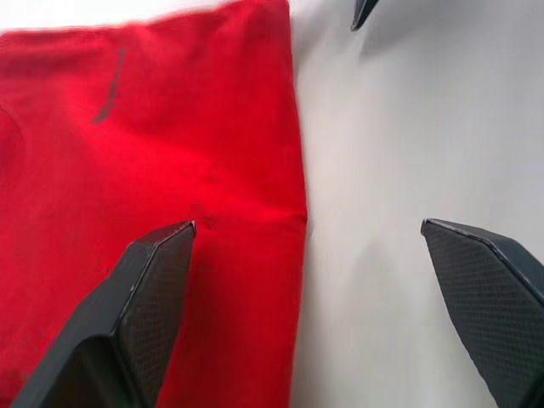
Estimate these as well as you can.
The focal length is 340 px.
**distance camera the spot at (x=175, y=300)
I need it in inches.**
roughly 3.2 in

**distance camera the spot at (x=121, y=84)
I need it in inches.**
roughly 6.7 in

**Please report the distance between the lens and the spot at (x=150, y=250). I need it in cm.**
roughly 7.1 cm

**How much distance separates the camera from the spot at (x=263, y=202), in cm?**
roughly 12.6 cm

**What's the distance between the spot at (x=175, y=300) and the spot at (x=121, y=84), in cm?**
roughly 13.5 cm

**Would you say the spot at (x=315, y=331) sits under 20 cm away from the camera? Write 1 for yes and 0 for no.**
1

